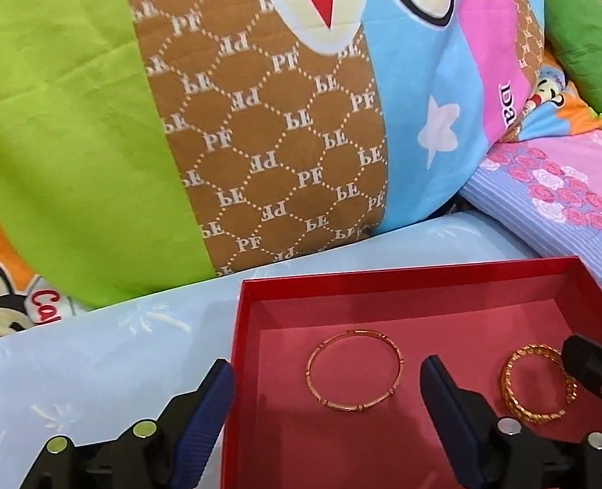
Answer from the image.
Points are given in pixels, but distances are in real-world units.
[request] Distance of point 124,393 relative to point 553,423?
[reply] around 28.2 cm
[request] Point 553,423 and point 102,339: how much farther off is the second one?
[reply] around 6.6 cm
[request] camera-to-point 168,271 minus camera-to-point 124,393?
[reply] around 4.2 cm
